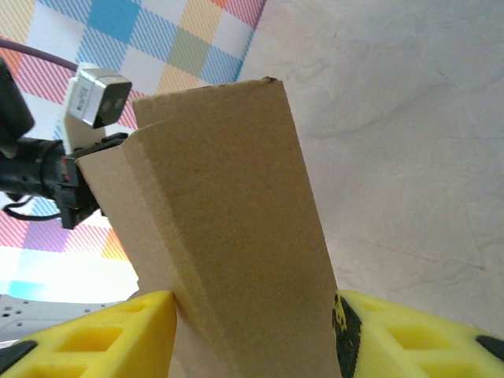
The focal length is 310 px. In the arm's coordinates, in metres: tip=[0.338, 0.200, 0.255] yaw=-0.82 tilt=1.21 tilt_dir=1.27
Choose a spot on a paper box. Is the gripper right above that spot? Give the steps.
Paper box: at (228, 213)
Where the gripper would land: (253, 306)
Error right in the image ≈ 0.016 m, after correcting for the viewing angle (in raw pixels, the point is left of the landing spot)
Error up in the image ≈ 0.020 m
Image right, in the arm's axes = (cos(yaw), sin(yaw)) = (cos(-0.82), sin(-0.82)) = (0.682, -0.731)
Image up, in the arm's axes = (-sin(yaw), cos(yaw)) = (0.731, 0.682)
Move = error right * image right + error up * image up = 0.016 * (0.682, -0.731) + 0.020 * (0.731, 0.682) = (0.026, 0.002) m
Target = tip + move = (0.338, 0.200) + (0.026, 0.002) = (0.364, 0.202) m
Distance to move = sqrt(0.026^2 + 0.002^2) = 0.026 m
Lined up (within 0.02 m)? 0.026 >= 0.02, so no
